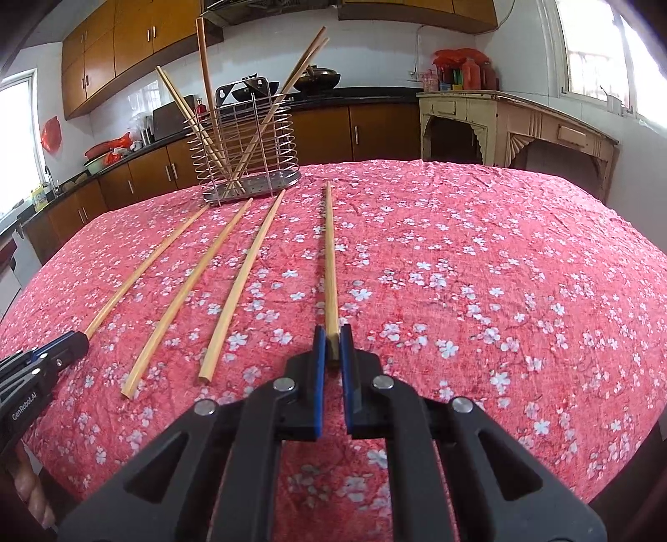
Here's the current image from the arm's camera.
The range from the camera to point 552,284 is 14 cm.
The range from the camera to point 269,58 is 131 cm.
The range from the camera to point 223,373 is 11 cm.
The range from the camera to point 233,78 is 137 cm.
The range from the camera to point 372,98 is 112 cm.
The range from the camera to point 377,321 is 14 cm.
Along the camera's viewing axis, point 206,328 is 14 cm out.
